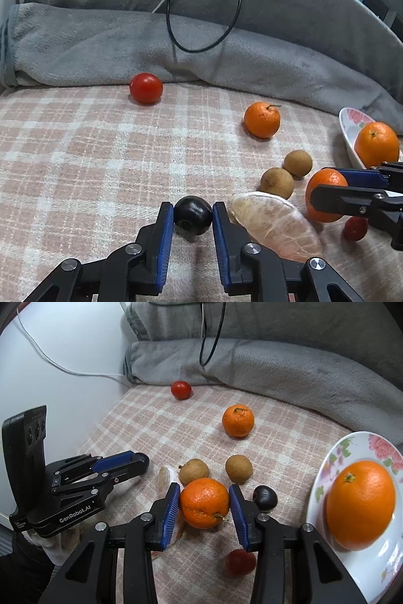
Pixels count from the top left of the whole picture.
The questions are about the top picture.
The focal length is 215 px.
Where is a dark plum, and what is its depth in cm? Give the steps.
Position in the image: (194, 218)
Edge pixels: (184, 230), (201, 197)
Apparent size = √((201 − 184)² + (230 − 197)²) = 37 px
Actual size ≈ 2.2 cm
Distance = focal length × actual size / apparent size = 215 × 2.2 / 37 = 12.8 cm
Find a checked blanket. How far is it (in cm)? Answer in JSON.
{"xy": [58, 166], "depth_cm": 14.1}
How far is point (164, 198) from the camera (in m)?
0.146
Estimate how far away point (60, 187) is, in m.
0.131
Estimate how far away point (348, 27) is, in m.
0.230
